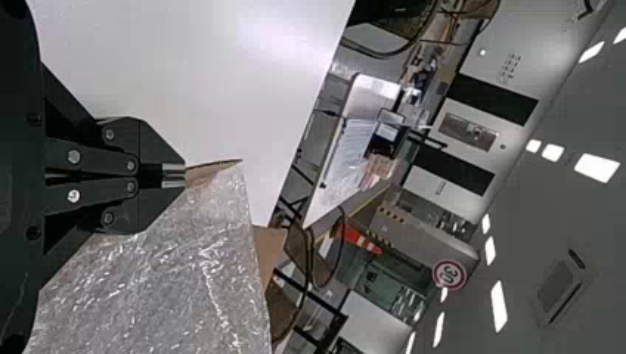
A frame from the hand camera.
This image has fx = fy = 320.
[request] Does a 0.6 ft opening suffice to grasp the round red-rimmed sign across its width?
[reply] no
